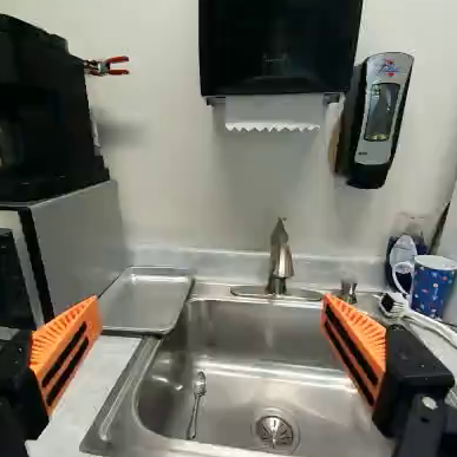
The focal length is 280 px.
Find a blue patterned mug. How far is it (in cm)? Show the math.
Position in the image: (435, 273)
Edges: (412, 308), (430, 255)
Span in the image = √((430 − 412)² + (308 − 255)²) = 56 px
True span ≈ 13.7 cm
Depth = focal length × true span / span in the image = 280 × 13.7 / 56 = 68.5 cm
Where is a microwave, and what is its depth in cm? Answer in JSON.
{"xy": [27, 259], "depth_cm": 51.2}
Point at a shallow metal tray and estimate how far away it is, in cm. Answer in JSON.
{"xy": [143, 304], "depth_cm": 76.2}
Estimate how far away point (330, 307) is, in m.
0.169
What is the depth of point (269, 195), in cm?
82.9
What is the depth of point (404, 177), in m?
0.749
